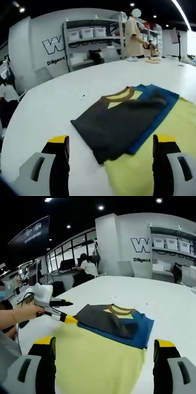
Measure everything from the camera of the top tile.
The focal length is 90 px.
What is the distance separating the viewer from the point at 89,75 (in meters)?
0.599

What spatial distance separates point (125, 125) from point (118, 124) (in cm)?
1.7

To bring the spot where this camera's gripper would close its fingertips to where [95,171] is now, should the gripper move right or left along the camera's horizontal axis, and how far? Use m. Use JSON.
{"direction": "left", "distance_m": 0.027}

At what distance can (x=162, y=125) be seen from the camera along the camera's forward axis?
15.8cm

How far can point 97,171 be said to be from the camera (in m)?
0.113

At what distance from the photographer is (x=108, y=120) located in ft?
0.683

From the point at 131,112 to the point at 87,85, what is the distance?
0.294 meters

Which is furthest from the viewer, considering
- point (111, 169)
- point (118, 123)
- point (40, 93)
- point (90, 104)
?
point (40, 93)

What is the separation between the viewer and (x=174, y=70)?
50.5 cm

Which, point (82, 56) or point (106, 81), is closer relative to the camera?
point (106, 81)

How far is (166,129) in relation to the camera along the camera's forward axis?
144 mm

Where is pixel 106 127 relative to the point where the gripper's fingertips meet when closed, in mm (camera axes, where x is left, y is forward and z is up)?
(-1, 68, -18)

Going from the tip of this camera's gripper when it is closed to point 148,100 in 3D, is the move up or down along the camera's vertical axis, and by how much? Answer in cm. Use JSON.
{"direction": "up", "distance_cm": 4.3}

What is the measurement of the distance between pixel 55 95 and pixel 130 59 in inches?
35.88

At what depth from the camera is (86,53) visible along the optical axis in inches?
81.45

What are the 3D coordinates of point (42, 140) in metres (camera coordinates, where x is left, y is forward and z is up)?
(0.159, 0.186, -0.115)

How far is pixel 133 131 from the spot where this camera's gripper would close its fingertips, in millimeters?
74

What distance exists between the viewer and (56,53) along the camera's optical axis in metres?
1.960

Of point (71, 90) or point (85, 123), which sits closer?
point (85, 123)

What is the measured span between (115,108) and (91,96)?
12.7 cm

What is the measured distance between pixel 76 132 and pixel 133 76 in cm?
42.5

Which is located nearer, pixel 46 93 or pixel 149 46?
pixel 46 93

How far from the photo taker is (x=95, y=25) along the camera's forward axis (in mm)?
1940

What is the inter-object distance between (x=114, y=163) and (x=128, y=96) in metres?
0.224

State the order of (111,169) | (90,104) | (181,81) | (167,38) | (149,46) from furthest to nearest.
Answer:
(167,38) > (149,46) > (181,81) > (90,104) > (111,169)

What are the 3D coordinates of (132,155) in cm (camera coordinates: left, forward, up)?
(-5.9, 12.2, -10.6)

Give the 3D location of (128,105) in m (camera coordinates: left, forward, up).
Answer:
(-0.090, 0.241, -0.024)
